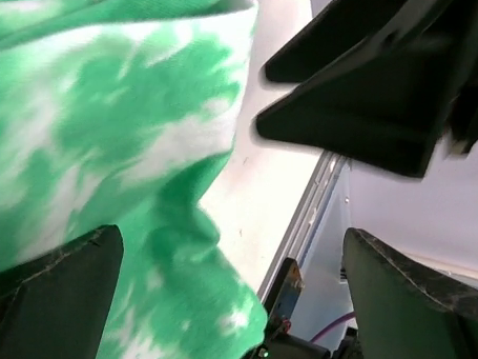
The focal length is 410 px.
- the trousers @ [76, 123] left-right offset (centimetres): 4.0 left
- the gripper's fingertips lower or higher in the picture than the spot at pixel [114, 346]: higher
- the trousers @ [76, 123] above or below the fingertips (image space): above
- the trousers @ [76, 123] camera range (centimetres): 11.0
